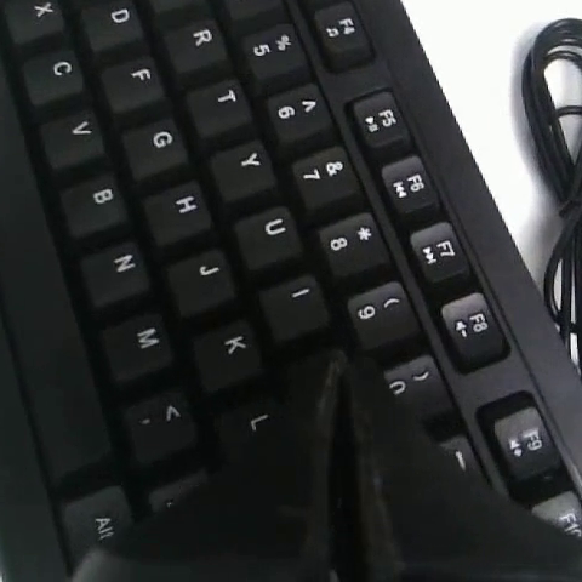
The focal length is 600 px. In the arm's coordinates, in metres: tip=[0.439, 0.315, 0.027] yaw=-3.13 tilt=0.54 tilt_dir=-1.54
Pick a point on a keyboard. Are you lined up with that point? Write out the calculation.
Keyboard: pixel (209, 193)
Going straight down, the gripper lands at: (339, 428)
Gap right in the image ≈ -0.033 m
Gap up in the image ≈ 0.056 m
Image right, in the arm's axes = (cos(yaw), sin(yaw)) = (cos(-3.13), sin(-3.13)) = (-1.000, -0.012)
Image up, in the arm's axes = (-sin(yaw), cos(yaw)) = (0.012, -1.000)
Move = gap right × image right + gap up × image up = -0.033 × (-1.000, -0.012) + 0.056 × (0.012, -1.000) = (0.034, -0.056) m
Target = tip + move = (0.439, 0.315) + (0.034, -0.056) = (0.473, 0.259) m
Distance to move = √(0.034² + (-0.056)²) = 0.066 m
Lined up (within 0.02 m)? 0.066 ≥ 0.02, so no
